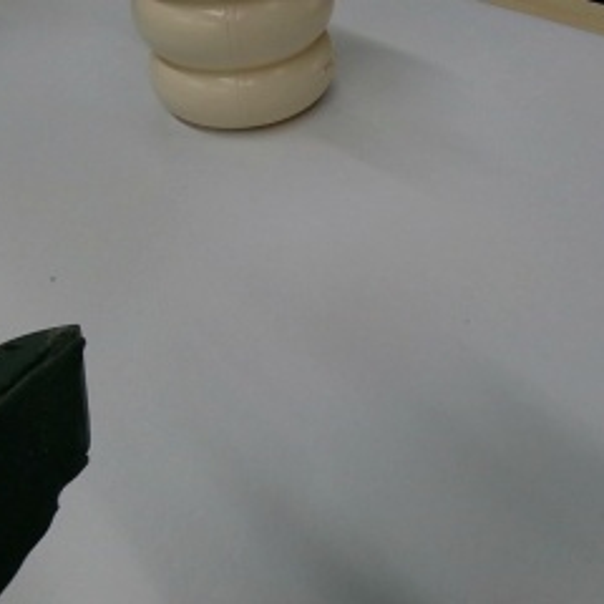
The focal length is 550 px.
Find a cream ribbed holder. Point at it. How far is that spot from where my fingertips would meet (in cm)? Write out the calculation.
Where the fingertips would meet: at (341, 344), depth ~ 11.2 cm
Cream ribbed holder: at (242, 51), depth ~ 25.3 cm
Ahead = object depth - fingertip depth = 25.3 - 11.2 = 14.1 cm
Right of the fingertips ~ -3.4 cm
Down from the fingertips ~ -12.6 cm
Total distance = sqrt(ahead**2 + right**2 + down**2) = sqrt(14.1**2 + (-3.4)**2 + (-12.6)**2) = 19.2 cm
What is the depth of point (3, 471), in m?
0.07
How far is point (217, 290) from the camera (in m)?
0.22
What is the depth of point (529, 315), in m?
0.20
